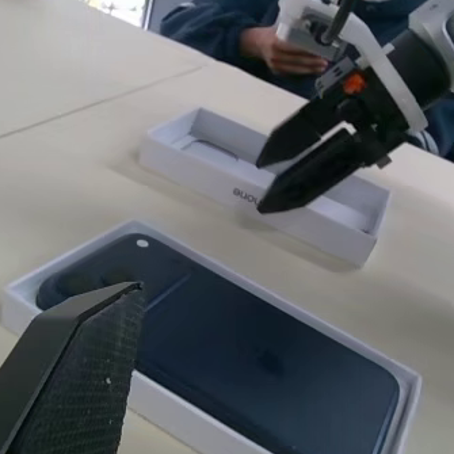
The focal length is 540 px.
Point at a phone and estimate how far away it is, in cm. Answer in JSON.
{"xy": [315, 403], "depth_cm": 22.9}
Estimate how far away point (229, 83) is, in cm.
61.6
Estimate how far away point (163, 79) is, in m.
0.56
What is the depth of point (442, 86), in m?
0.33
